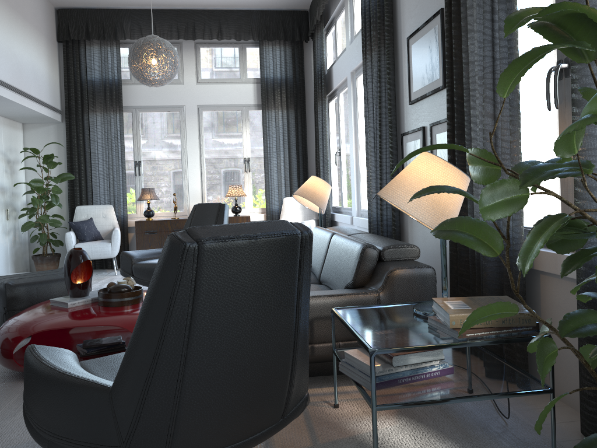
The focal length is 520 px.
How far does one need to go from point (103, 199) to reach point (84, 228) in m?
0.61

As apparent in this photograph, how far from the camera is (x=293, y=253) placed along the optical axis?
4.18 feet

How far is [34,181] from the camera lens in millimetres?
5719

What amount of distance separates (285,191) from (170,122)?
5.82 feet

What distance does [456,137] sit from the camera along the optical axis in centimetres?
266

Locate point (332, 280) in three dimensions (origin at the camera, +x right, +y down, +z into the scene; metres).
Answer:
(0.19, 0.43, 2.86)

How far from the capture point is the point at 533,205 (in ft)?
7.63

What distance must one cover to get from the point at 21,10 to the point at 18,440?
4.85 m

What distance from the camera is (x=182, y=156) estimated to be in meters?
6.81

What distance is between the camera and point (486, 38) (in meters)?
2.30

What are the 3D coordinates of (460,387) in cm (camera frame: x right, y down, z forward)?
(52, 59, 166)

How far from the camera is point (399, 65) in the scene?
3819 mm

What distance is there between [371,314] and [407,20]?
7.91ft

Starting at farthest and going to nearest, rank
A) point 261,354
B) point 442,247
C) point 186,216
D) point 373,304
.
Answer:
1. point 186,216
2. point 373,304
3. point 442,247
4. point 261,354

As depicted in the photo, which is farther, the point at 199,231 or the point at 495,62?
the point at 495,62

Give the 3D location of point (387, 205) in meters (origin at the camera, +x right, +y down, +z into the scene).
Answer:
(0.69, 0.02, 3.96)

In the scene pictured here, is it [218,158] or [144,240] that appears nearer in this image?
[144,240]

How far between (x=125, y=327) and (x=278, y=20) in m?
5.21

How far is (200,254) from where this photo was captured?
1.13 meters

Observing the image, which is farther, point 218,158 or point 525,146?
point 218,158

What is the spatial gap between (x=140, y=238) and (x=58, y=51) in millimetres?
2619

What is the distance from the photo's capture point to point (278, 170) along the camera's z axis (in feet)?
22.4

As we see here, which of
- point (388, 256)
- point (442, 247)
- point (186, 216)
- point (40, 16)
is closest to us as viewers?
point (442, 247)
